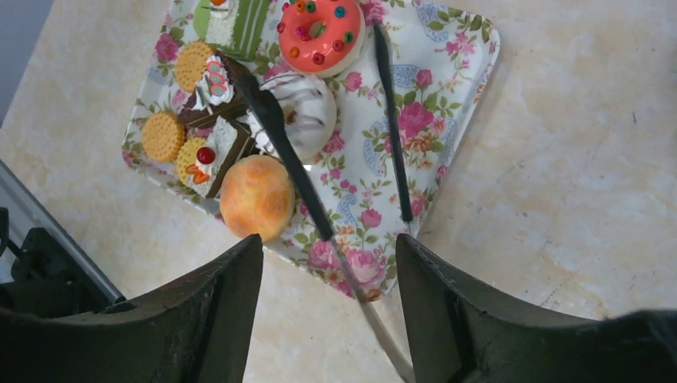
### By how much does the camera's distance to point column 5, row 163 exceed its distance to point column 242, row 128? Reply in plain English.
Roughly 17 centimeters.

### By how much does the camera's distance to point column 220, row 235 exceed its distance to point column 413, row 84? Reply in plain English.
Roughly 6 centimeters.

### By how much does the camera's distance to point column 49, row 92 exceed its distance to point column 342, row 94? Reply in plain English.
Roughly 14 centimeters.

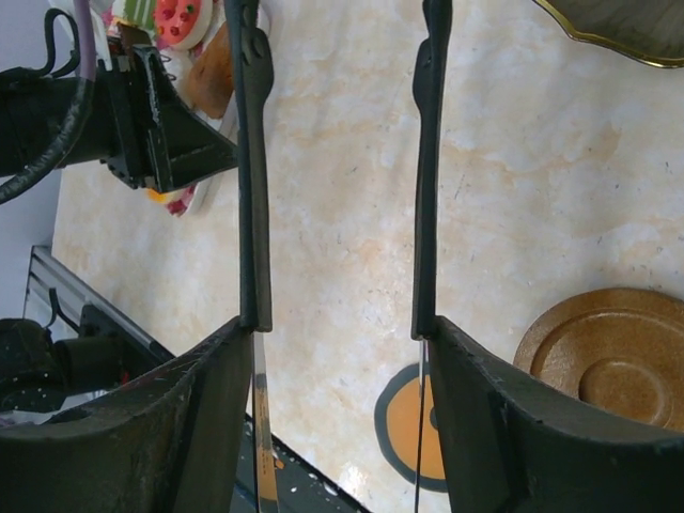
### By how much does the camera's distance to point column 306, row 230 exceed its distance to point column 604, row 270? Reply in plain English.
Roughly 13 centimeters.

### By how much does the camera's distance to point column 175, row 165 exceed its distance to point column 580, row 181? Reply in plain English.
Roughly 10 centimeters.

